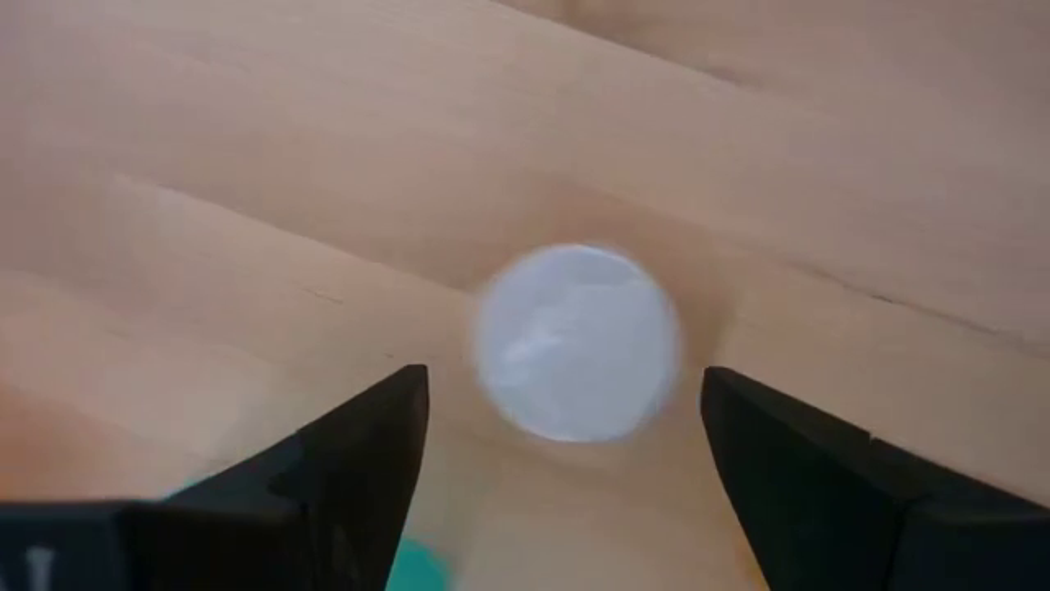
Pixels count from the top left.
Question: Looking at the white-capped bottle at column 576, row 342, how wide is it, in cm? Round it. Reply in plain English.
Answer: Around 5 cm, I'd say.

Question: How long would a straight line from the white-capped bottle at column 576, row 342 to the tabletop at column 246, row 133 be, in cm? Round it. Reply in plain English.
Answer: I'd say 14 cm.

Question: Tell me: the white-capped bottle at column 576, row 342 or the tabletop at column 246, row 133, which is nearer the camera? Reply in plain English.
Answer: The white-capped bottle, I think.

